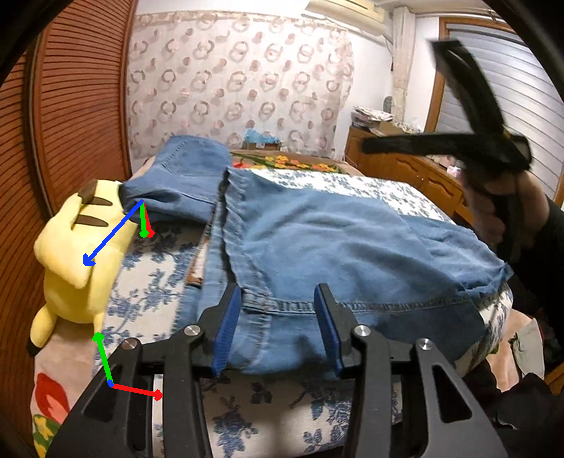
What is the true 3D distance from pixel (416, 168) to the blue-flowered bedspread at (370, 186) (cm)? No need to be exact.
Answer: The distance of pixel (416, 168) from the blue-flowered bedspread at (370, 186) is about 129 cm.
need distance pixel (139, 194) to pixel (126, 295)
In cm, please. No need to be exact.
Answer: distance from pixel (139, 194) to pixel (126, 295) is roughly 11 cm
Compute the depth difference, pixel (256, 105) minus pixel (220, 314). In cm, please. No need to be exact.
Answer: How much farther pixel (256, 105) is than pixel (220, 314) from the camera: 168 cm.
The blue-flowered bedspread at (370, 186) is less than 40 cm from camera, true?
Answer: no
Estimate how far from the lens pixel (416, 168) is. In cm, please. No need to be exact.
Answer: Along the camera's viewing axis, pixel (416, 168) is 136 cm out.
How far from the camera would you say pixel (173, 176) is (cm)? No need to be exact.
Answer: Pixel (173, 176) has a depth from the camera of 26 cm.
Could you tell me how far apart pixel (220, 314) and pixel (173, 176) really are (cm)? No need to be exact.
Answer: Measured in 3D, the distance from pixel (220, 314) to pixel (173, 176) is 24 cm.
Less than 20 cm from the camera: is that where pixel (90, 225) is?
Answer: no
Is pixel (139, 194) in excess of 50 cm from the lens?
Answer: no
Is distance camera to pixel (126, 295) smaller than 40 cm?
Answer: yes
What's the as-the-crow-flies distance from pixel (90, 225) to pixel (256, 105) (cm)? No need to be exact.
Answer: As the crow flies, pixel (90, 225) to pixel (256, 105) is 186 cm.
